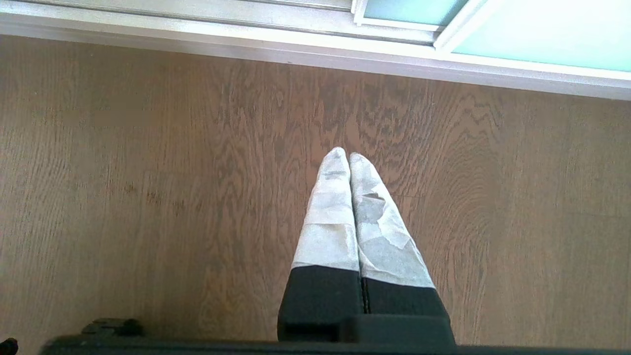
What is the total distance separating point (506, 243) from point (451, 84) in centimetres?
32.5

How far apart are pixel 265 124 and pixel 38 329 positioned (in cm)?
56.3

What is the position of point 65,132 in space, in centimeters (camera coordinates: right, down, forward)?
(-46.5, -8.5, 57.8)

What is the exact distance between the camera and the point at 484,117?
1.943 ft

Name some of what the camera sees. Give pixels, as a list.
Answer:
- aqua door glass (532, 26)

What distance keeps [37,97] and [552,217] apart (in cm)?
100.0

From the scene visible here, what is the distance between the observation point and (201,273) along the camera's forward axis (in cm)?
58.3

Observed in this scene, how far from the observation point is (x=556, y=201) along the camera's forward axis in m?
0.607

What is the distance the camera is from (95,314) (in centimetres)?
57.9

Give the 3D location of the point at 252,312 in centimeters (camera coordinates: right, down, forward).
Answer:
(-12.0, 24.8, 58.6)

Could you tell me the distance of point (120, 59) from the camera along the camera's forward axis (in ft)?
1.902

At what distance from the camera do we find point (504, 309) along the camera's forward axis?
609 mm

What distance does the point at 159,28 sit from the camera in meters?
0.509

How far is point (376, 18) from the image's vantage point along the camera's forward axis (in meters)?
0.486

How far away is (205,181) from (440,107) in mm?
458
